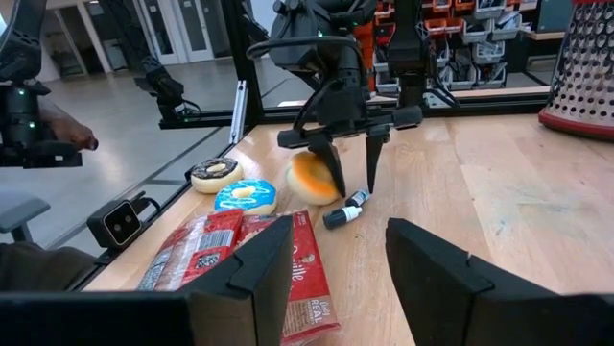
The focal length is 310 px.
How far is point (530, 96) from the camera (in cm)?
61.9
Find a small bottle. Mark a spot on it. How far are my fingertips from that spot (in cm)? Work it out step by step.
Where the fingertips would meet: at (338, 227), depth ≈ 10.9 cm
Small bottle: at (340, 216), depth ≈ 36.5 cm
Forward = object depth - fingertip depth = 36.5 - 10.9 = 25.6 cm
Right of the fingertips ≈ 2.6 cm
Down from the fingertips ≈ 3.0 cm
Distance = √(forward² + right² + down²) = √(25.6² + 2.6² + 3.0²) = 25.9 cm
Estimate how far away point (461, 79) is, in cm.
204.0
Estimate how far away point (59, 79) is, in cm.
493.6
